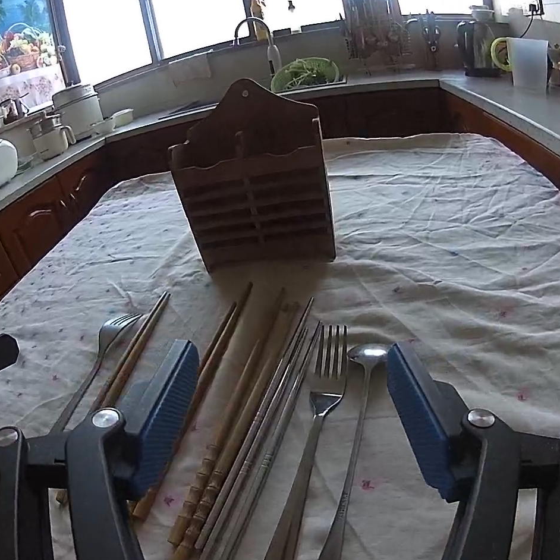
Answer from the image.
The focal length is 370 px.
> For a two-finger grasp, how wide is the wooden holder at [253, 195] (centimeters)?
15 centimeters
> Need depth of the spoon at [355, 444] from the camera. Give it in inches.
8 inches
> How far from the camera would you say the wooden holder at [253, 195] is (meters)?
0.34 meters
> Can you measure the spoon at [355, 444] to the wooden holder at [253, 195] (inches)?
9 inches
